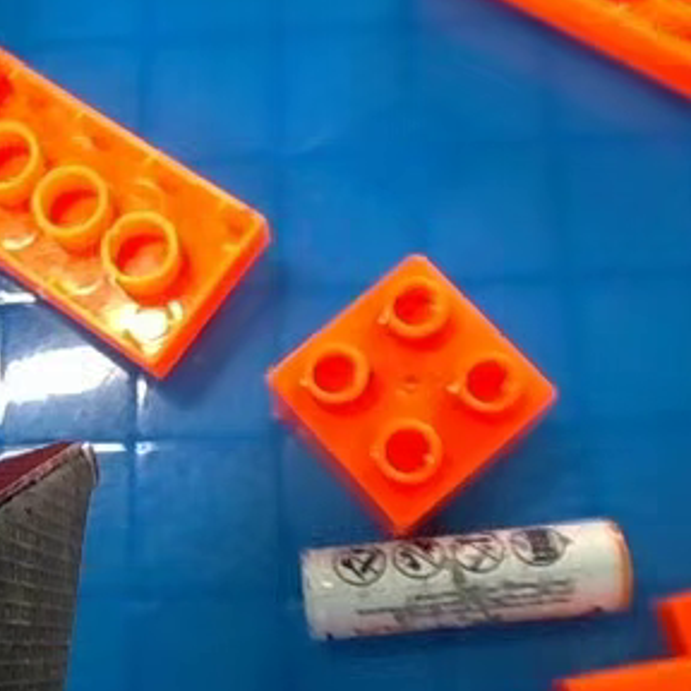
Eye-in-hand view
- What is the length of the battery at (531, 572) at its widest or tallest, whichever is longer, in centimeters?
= 5
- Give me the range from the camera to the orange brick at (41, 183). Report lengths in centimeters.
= 16
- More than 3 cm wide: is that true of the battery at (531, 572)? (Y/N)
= N.
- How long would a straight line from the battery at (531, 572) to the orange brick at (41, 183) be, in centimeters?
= 10
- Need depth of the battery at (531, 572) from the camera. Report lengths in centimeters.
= 14
